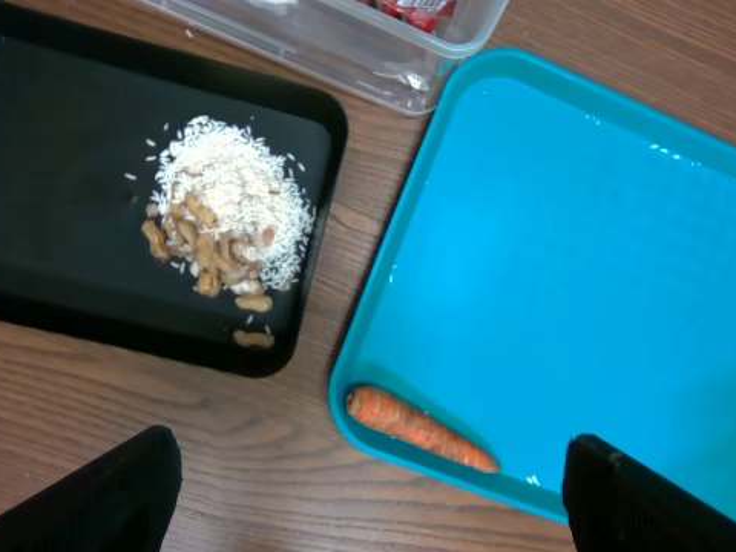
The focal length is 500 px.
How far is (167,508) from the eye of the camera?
9.2cm

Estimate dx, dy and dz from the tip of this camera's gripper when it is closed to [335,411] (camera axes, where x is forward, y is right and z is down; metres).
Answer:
(0.247, -0.023, 0.059)

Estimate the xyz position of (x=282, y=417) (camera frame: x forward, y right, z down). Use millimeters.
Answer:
(358, -61, 102)

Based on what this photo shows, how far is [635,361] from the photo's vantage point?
37.6 centimetres

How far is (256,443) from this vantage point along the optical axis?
35.7cm

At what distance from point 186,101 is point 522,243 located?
0.26 metres

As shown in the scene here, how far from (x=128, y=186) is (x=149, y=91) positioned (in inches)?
2.64

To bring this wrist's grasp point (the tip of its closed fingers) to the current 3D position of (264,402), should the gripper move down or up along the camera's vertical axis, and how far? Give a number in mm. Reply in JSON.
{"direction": "down", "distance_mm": 56}

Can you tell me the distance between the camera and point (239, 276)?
345 millimetres

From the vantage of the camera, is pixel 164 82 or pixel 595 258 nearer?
pixel 164 82

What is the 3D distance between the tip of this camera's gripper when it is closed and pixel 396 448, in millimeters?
271

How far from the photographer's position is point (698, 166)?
0.38m

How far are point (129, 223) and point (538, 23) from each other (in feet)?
1.07

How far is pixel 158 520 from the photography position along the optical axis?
8.7 centimetres

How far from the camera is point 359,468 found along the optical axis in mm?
364

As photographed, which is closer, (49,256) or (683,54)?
(49,256)

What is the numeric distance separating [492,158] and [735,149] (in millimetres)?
182

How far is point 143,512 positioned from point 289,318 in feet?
0.90

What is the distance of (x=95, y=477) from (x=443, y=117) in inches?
12.91

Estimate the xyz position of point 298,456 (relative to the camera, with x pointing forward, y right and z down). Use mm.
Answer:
(360, -50, 130)

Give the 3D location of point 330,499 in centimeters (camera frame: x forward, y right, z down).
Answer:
(36.3, -2.7, 16.3)

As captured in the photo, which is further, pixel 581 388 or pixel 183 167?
pixel 581 388

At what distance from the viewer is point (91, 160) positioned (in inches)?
13.43

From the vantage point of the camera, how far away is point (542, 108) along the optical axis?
36.4 centimetres

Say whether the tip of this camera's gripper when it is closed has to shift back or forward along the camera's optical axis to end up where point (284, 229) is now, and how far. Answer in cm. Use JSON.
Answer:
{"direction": "forward", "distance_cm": 25.5}
